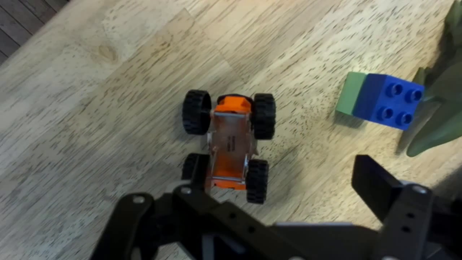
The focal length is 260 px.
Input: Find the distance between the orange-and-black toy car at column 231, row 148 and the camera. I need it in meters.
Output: That's 0.165 meters.
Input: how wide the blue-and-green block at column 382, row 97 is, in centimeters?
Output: The blue-and-green block at column 382, row 97: about 3.1 centimeters.
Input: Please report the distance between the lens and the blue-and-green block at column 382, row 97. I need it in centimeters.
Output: Roughly 17.2 centimeters.
